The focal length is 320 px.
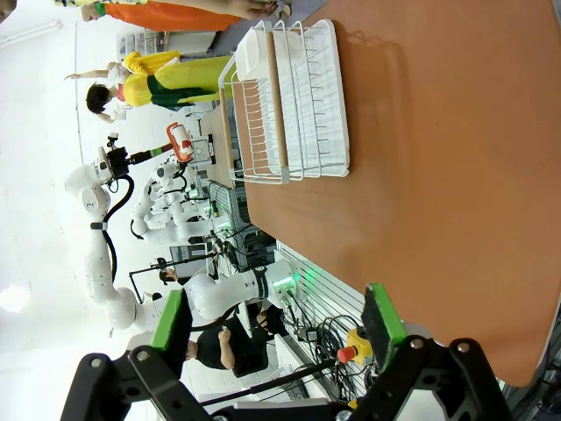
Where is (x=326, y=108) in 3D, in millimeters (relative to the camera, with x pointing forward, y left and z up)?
(636, -95, 227)

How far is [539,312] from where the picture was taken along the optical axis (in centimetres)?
26.9

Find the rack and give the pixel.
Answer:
(289, 106)

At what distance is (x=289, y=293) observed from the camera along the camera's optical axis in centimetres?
119.4

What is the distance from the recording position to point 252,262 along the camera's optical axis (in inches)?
97.67

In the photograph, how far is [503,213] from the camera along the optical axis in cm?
31.2

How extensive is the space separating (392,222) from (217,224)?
82.19 inches

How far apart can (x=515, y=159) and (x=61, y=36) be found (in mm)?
5411

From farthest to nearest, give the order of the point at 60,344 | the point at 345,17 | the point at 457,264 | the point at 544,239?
the point at 60,344 → the point at 345,17 → the point at 457,264 → the point at 544,239

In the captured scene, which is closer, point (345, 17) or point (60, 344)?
point (345, 17)

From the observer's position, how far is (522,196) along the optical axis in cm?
28.2

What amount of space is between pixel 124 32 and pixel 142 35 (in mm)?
292

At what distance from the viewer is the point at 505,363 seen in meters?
0.314

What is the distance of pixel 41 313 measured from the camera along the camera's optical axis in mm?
3684

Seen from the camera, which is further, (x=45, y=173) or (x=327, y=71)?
(x=45, y=173)

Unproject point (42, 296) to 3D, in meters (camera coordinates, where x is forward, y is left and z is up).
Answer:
(3.689, 3.569, -1.198)

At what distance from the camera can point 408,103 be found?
0.428 metres

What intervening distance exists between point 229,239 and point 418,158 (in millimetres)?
2176
